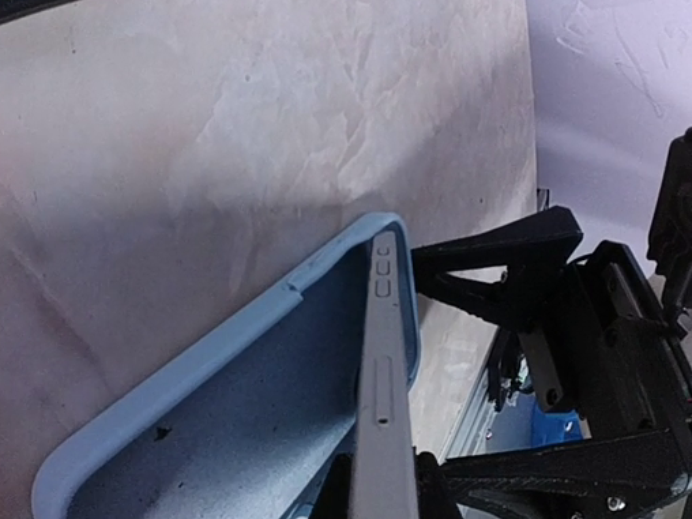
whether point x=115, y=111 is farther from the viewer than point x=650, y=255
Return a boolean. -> False
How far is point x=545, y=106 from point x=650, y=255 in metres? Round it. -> Approximately 0.45m.
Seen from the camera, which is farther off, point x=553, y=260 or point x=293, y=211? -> Point x=553, y=260.
